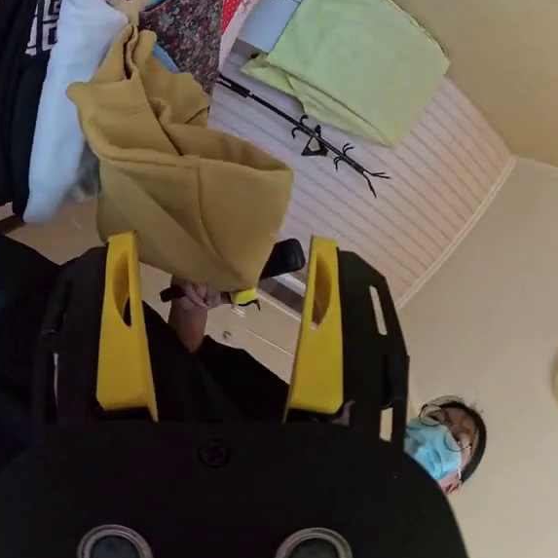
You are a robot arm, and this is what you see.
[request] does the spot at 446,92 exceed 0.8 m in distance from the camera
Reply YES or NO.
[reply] YES
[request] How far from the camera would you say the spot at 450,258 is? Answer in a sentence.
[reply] The camera is 2.23 m from the spot at 450,258.
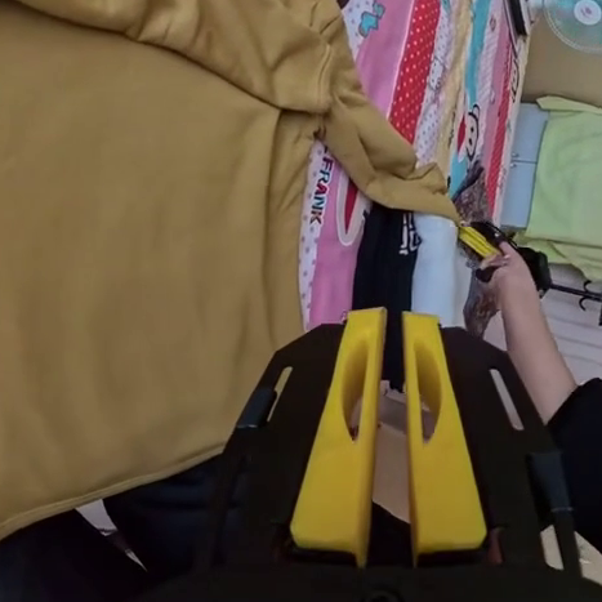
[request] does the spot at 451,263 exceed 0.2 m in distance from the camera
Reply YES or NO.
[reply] YES
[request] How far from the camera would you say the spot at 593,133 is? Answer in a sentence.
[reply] The camera is 1.34 m from the spot at 593,133.
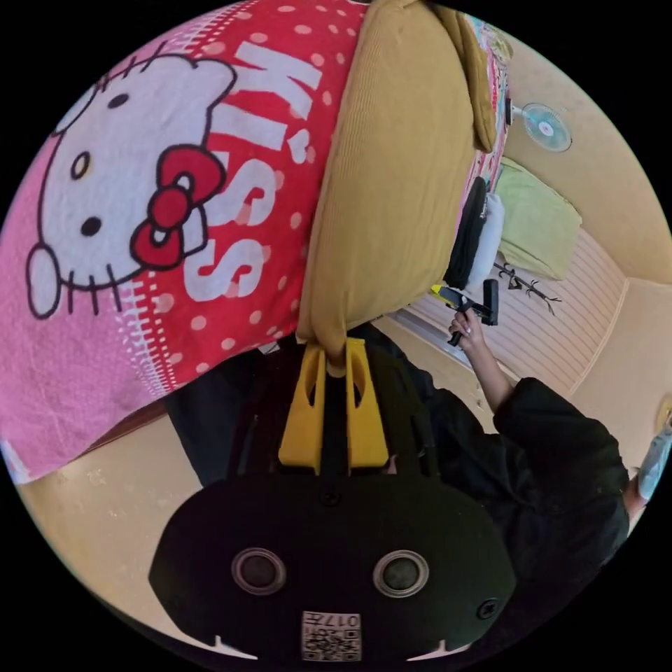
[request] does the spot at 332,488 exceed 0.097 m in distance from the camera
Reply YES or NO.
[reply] NO
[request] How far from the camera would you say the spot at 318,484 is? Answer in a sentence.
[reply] The camera is 0.05 m from the spot at 318,484.
